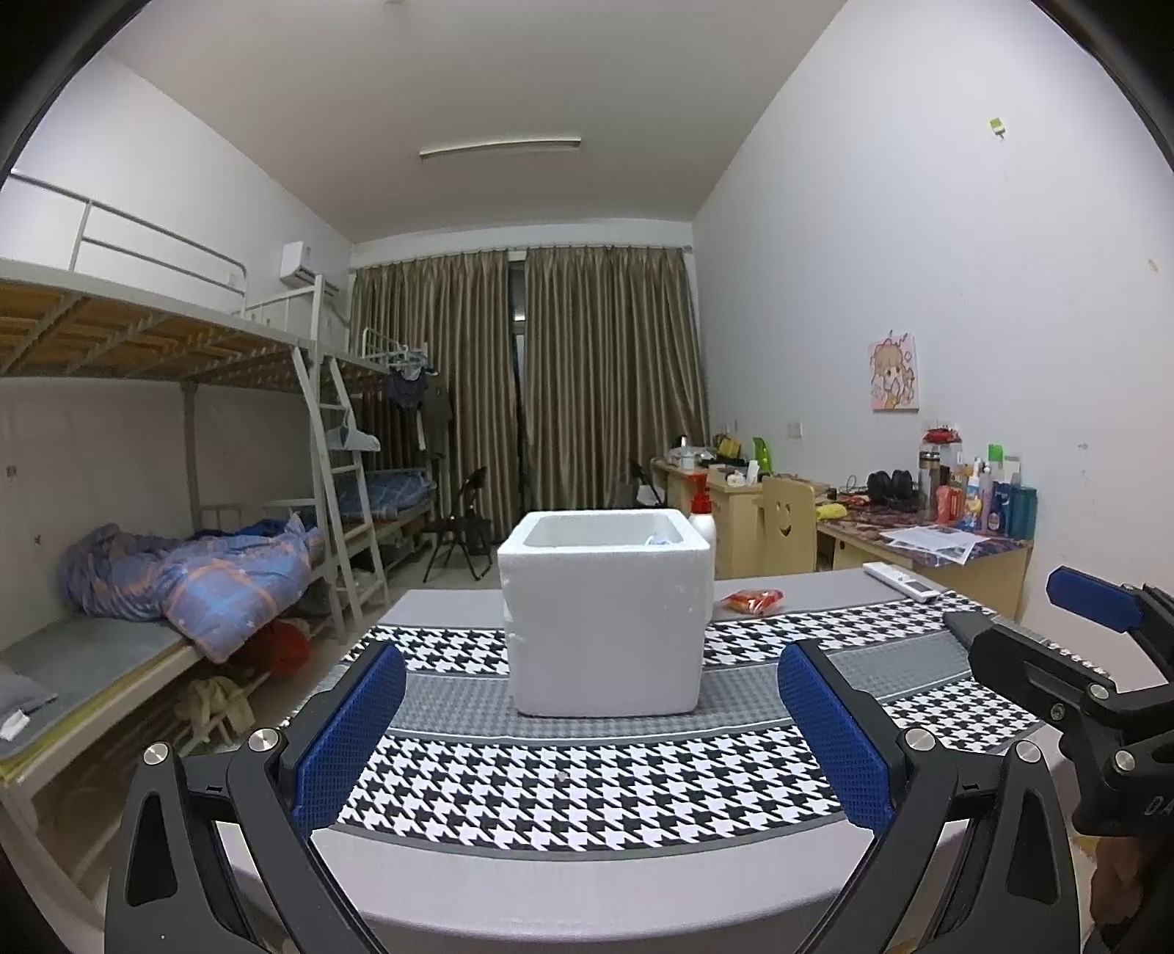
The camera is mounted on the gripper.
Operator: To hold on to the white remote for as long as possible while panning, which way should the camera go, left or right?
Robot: right
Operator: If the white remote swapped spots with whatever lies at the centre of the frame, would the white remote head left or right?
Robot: left
